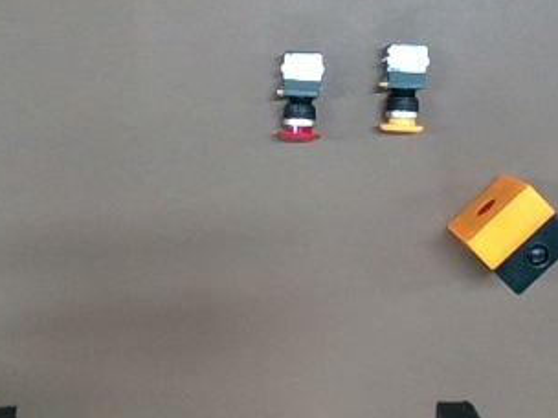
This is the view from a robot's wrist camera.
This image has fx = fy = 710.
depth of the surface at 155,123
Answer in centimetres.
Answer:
around 65.4 centimetres
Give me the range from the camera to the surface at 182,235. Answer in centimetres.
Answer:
around 67.2 centimetres
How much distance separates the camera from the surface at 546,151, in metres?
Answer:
around 0.657 metres
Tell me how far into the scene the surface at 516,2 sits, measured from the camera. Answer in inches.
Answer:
around 24.9 inches
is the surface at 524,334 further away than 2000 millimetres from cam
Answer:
no
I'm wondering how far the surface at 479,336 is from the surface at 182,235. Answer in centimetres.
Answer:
around 29.9 centimetres
